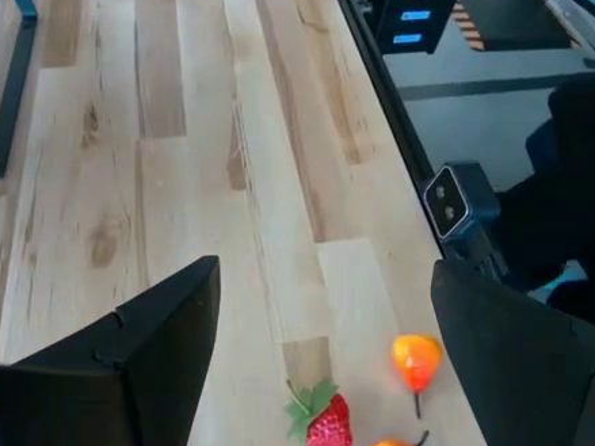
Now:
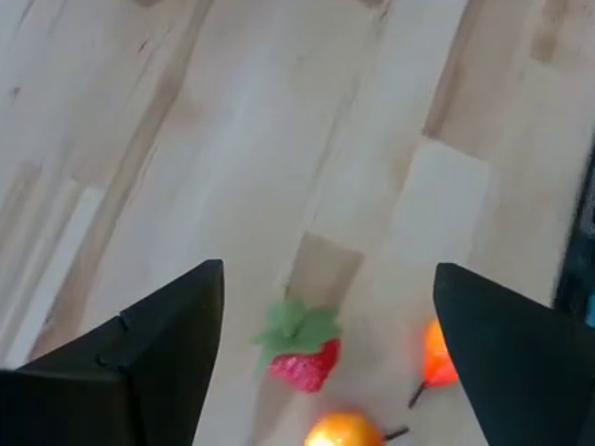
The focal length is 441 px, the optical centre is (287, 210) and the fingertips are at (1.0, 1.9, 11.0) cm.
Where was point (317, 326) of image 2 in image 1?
[321, 392]
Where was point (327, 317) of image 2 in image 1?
[325, 384]
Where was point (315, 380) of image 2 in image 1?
[342, 432]
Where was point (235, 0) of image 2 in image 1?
[158, 233]
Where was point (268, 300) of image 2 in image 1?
[283, 400]
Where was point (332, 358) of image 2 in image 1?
[343, 410]
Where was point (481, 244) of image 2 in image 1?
[392, 288]
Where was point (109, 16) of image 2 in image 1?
[84, 283]
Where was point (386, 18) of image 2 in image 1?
[253, 189]
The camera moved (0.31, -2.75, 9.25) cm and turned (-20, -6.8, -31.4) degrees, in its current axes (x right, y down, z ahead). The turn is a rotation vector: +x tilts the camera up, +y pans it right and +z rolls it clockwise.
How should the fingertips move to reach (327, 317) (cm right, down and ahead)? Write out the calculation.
Same point in image 1: (325, 384)
Lens distortion: small
Corrected for the turn = (325, 384) rotated by (20, 6.8, 31.4) degrees = (321, 238)
Shift in y = 238 - 317 = -79 px
Pixels from centre = 238 - 210 = 28 px
Depth = (focal length · move down - pixels from centre · move ahead) / shift = (441 · (-2.75) - 28 · 9.25) / (-79) = (-1212.75 - 259) / (-79) = -1471.75 / (-79) = 18.6 cm
Right of the camera = (x - centre x) · depth / focal length = (327 - 287) · 18.6 / 441 = 1.7 cm
Down from the camera = (y - centre y) · depth / focal length = (317 - 210) · 18.6 / 441 = 4.5 cm
From the fingertips = (right, down, depth) - fingertips = (1.7, 4.5, 18.6) - (1.0, 1.9, 11.0) = (0.7, 2.6, 7.6) cm
Between the fingers? no
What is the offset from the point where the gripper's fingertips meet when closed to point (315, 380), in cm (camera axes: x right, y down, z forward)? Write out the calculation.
Same point in image 1: (342, 432)
Lens distortion: small
Corrected for the turn = (342, 432) rotated by (20, 6.8, 31.4) degrees = (312, 279)
Shift in y = 279 - 380 = -101 px
Pixels from centre = 279 - 210 = 69 px
Depth = (focal length · move down - pixels from centre · move ahead) / shift = (441 · (-2.75) - 69 · 9.25) / (-101) = (-1212.75 - 638.25) / (-101) = -1851 / (-101) = 18.3 cm
Right of the camera = (x - centre x) · depth / focal length = (315 - 287) · 18.3 / 441 = 1.2 cm
Down from the camera = (y - centre y) · depth / focal length = (380 - 210) · 18.3 / 441 = 7.1 cm
From the fingertips = (right, down, depth) - fingertips = (1.2, 7.1, 18.3) - (1.0, 1.9, 11.0) = (0.2, 5.2, 7.3) cm
Between the fingers? no
